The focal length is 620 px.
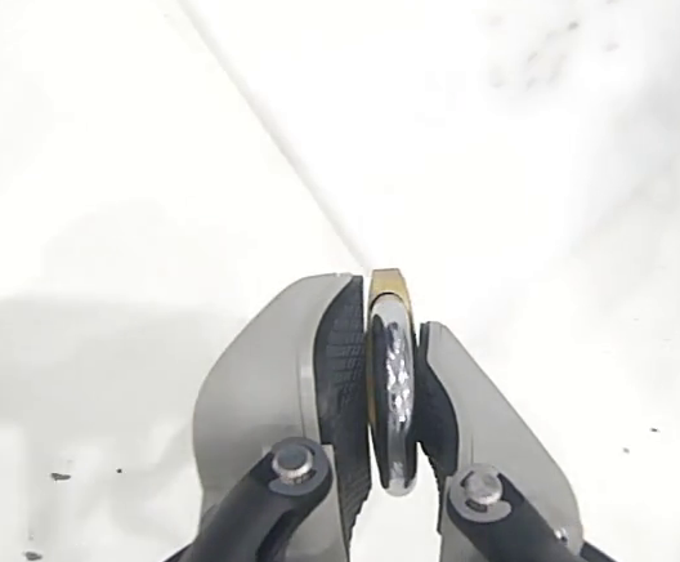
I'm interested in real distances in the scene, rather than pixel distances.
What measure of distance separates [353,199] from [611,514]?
18.3 cm

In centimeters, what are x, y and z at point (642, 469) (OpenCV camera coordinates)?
(14.2, 8.8, 27.2)

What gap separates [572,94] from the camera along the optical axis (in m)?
0.26

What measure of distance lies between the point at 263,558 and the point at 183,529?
0.432ft

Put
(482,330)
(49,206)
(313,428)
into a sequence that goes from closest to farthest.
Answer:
(313,428) → (49,206) → (482,330)

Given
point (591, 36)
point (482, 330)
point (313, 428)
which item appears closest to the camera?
point (313, 428)

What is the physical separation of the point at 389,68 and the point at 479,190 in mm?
56

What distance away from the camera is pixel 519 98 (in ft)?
0.83

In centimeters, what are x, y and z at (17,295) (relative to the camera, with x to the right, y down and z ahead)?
(-9.1, 0.4, 18.1)

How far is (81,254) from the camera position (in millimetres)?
189

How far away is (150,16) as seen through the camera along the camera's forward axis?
0.20 m

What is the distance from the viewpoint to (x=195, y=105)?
204 millimetres

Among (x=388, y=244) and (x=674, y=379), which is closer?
(x=388, y=244)

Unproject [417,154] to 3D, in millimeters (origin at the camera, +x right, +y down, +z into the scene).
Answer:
(29, -47, 233)

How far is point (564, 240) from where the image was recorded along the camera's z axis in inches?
10.20

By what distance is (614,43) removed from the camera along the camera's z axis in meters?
0.28

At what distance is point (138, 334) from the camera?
193 mm

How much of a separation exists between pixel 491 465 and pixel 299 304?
0.134 ft

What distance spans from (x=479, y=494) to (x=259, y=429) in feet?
0.10

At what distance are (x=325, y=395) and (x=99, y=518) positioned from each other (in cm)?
12.7

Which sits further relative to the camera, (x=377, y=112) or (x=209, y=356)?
(x=377, y=112)

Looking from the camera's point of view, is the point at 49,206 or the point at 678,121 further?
the point at 678,121

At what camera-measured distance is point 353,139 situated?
224 millimetres
